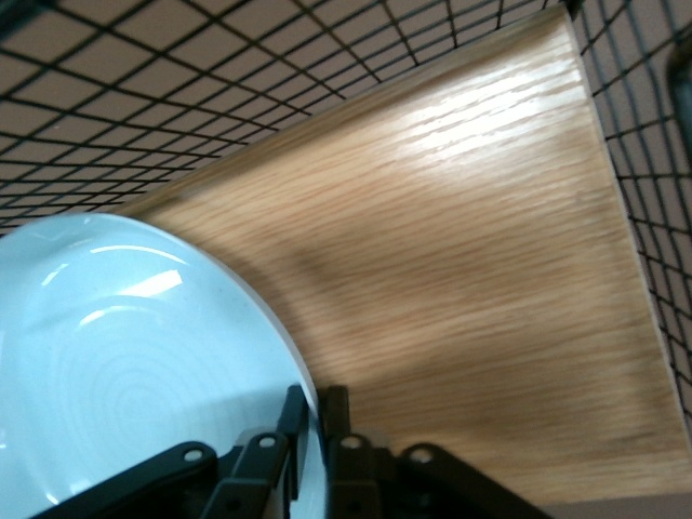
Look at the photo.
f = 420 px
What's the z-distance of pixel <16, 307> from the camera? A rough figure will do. 18 cm.
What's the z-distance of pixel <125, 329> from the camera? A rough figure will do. 17 cm.
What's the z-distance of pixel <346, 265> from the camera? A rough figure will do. 15 cm.
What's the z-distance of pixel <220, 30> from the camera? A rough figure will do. 8 cm.
